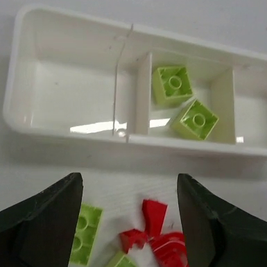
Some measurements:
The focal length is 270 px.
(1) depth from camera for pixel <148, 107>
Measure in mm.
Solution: about 235 mm
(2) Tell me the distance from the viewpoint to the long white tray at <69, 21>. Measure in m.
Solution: about 0.218 m
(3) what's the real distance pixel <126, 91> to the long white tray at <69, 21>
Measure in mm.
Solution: about 84 mm
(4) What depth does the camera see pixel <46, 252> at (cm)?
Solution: about 9.3 cm
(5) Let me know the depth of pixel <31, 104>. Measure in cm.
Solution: about 24.6 cm
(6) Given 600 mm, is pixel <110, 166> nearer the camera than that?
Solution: yes
